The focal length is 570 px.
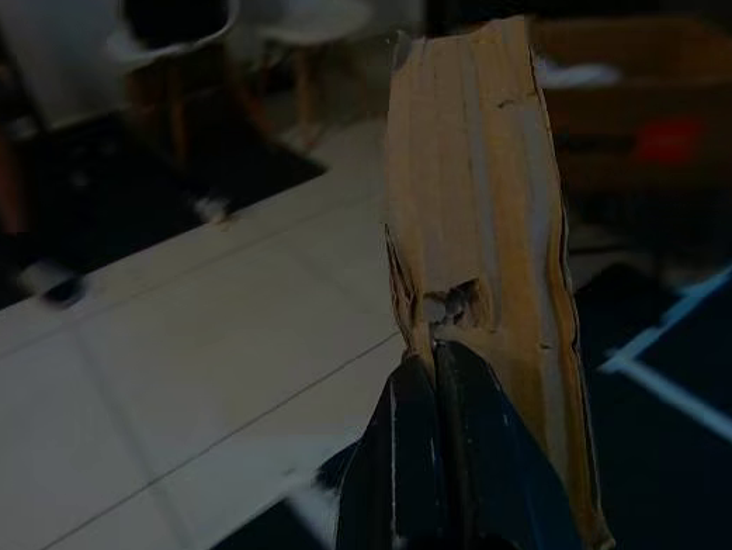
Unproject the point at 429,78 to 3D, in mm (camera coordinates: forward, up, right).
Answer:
(144, 49, 16)

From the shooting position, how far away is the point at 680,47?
1.01 m

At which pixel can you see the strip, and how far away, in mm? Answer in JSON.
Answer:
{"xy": [479, 221], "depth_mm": 127}

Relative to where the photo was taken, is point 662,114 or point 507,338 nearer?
point 507,338

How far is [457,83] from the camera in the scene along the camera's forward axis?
0.14m

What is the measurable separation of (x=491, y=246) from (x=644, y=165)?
0.85 metres

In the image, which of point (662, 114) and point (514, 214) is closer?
point (514, 214)

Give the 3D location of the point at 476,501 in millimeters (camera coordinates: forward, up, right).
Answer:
(67, -27, 13)

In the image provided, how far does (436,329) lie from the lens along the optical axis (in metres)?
0.12

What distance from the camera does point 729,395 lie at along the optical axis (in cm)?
97.7

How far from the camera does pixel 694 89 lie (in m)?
0.81

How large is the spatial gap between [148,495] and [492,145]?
1.01 m

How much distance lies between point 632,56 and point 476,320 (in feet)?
3.56

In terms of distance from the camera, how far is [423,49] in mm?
147

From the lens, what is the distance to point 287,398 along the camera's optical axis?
1.09 metres

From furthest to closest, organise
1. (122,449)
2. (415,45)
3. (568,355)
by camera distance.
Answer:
(122,449) → (415,45) → (568,355)

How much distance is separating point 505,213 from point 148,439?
1078mm

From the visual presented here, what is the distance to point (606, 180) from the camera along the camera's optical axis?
2.864 ft
